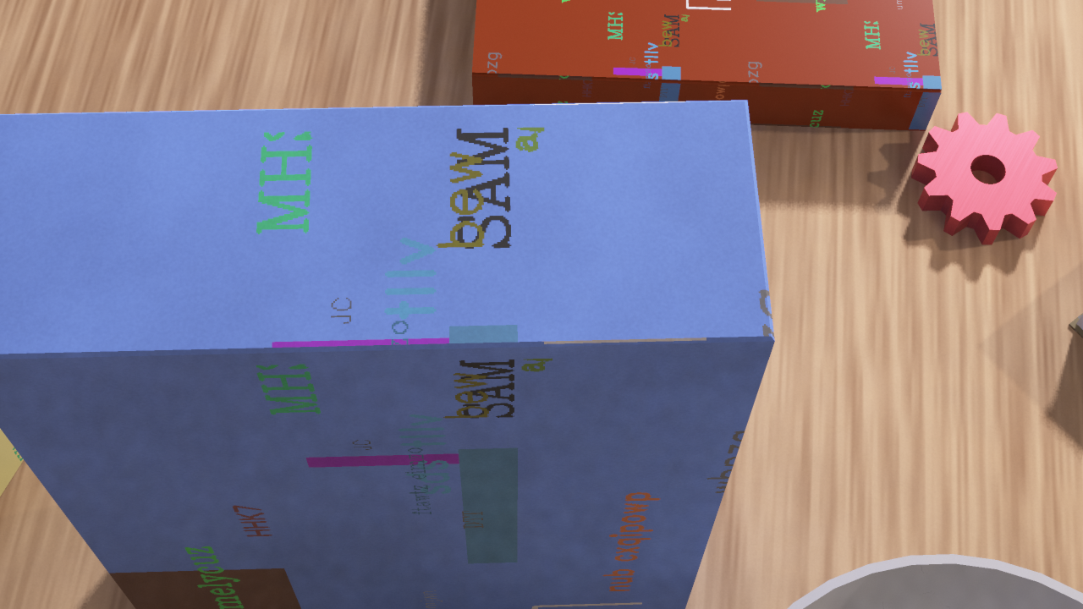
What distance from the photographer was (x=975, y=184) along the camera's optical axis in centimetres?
58.0

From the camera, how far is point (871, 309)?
22.34 inches

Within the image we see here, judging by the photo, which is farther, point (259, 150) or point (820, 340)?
point (820, 340)

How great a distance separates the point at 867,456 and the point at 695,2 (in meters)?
0.19

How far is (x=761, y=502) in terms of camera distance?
1.746 ft

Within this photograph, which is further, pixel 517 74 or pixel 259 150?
pixel 517 74

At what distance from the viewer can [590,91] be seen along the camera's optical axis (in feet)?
1.93

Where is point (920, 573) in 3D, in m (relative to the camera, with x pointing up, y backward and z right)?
(-0.082, -0.477, 0.116)

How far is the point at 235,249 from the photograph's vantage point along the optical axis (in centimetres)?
32.3

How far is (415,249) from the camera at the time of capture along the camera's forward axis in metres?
0.32

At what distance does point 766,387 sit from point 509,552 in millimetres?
157

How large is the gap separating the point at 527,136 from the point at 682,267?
0.149 ft

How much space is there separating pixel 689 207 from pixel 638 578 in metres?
0.16

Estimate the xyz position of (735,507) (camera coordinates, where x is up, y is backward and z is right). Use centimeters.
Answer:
(-6.9, -53.1, 6.6)

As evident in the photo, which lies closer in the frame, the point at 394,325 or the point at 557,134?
the point at 394,325

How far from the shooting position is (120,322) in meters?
0.31

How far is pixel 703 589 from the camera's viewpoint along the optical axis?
1.699ft
